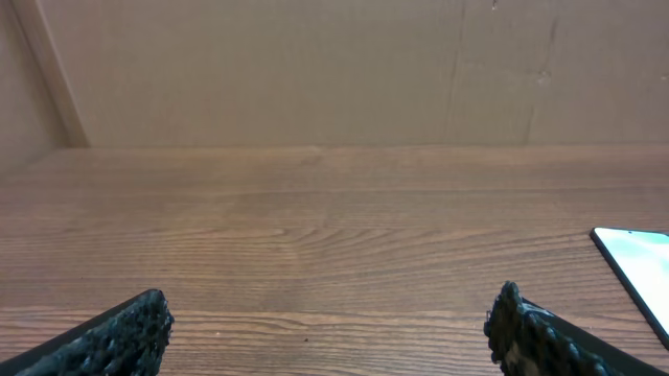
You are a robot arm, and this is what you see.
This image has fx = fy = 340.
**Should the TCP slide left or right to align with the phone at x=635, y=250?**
right

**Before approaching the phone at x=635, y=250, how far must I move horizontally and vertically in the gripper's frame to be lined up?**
Right by 310mm, down by 138mm

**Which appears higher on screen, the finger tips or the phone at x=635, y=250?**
The phone at x=635, y=250

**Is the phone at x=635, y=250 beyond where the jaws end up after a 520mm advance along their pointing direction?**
No

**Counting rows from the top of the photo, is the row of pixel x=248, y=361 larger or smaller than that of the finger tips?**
Larger

